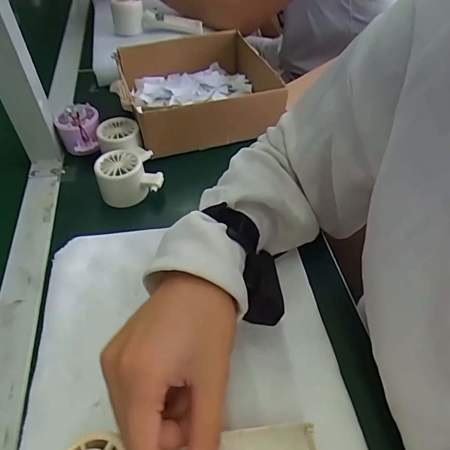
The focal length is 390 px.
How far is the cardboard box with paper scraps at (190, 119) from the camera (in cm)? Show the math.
Endpoints: (132, 112), (285, 84)
Actual size: about 23.4 cm
Size in pixels = sqrt((285 - 132)^2 + (112 - 84)^2) = 156 px
Depth = focal length * actual size / size in pixels = 390 * 23.4 / 156 = 58.5 cm
